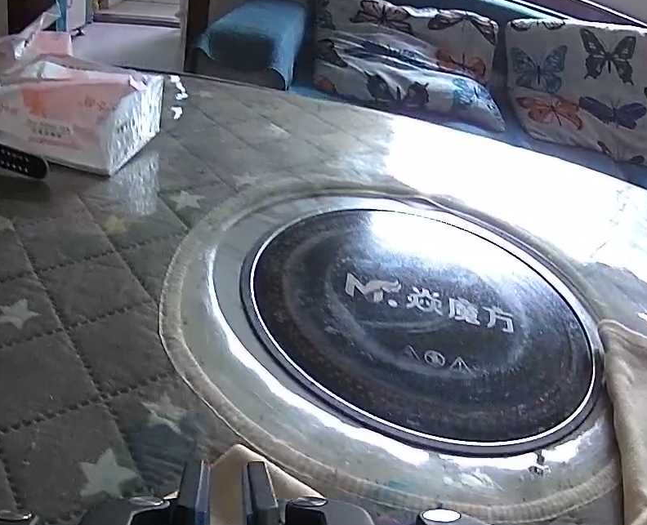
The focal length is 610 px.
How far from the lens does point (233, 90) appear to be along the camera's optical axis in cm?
65.4

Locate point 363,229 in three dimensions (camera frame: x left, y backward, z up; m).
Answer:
(-0.029, -0.443, 0.025)

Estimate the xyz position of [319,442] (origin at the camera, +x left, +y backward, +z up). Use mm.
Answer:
(1, -269, -82)

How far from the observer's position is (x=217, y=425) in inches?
10.34

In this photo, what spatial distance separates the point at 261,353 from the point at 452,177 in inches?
12.29

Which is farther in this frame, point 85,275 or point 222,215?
point 222,215

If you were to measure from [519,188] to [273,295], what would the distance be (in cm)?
32.3

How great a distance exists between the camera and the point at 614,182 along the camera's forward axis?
0.667 meters

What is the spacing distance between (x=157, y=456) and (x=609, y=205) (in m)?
0.538

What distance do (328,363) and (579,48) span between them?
1945mm

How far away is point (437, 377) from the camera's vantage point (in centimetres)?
32.5

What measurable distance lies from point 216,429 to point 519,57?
1968 millimetres

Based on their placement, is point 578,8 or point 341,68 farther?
point 578,8

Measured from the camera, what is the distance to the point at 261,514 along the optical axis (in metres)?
0.107

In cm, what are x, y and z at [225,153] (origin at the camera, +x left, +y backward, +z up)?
(8.2, -50.6, 9.4)

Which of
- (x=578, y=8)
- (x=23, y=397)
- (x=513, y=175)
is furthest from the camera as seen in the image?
(x=578, y=8)

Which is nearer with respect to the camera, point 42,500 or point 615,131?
point 42,500

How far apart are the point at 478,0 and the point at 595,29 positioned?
0.417 metres

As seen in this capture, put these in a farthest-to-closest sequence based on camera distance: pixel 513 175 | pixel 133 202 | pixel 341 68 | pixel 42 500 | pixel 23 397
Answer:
pixel 341 68 > pixel 513 175 > pixel 133 202 > pixel 23 397 > pixel 42 500

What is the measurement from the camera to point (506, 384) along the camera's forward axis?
0.333 meters

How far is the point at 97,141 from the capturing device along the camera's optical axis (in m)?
0.424

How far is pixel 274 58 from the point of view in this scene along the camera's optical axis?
1.393 meters

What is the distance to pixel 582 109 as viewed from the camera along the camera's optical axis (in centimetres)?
189.9
